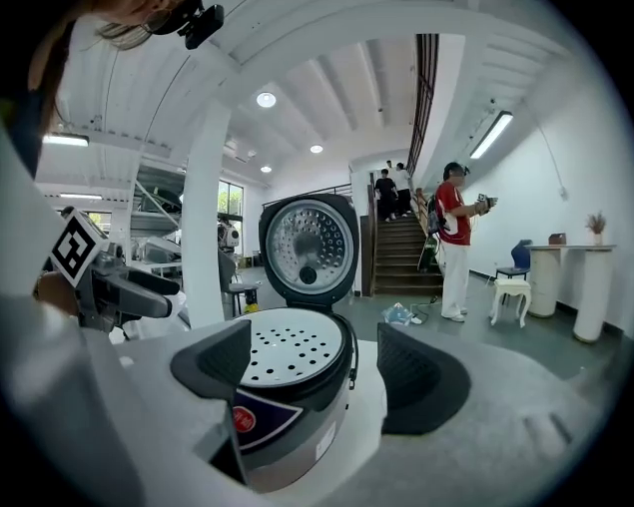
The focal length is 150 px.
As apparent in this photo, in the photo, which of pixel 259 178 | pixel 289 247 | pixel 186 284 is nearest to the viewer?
pixel 289 247

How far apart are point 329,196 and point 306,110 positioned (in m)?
5.621

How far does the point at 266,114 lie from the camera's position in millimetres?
3537

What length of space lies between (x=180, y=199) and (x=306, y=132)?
17.987 feet

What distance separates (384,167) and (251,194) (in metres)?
6.044

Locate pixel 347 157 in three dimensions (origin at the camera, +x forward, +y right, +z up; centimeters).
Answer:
(534.8, 125.6, 384.4)

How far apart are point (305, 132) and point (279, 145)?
1.165 metres

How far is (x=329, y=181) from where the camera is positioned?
5.862 m

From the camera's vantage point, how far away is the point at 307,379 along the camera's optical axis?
0.476 feet

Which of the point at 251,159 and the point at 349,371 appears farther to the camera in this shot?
the point at 251,159

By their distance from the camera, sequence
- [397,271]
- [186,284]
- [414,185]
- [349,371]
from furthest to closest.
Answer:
[414,185] > [397,271] > [186,284] > [349,371]

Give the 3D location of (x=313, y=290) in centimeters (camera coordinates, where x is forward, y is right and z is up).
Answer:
(37.2, -1.0, -9.4)

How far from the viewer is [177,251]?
104.4cm

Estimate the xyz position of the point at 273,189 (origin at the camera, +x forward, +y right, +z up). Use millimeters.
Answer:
(6856, -2143, 3150)

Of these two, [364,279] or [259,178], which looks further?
[259,178]

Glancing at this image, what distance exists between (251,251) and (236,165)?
152.06 inches

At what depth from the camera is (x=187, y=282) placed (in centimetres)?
99.2

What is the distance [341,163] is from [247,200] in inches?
181.56

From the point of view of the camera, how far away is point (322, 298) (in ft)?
1.180

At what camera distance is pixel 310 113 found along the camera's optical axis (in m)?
3.849

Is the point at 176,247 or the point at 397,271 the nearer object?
the point at 176,247

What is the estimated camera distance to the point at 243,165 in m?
5.563

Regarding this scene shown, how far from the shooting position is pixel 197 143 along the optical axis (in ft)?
3.038
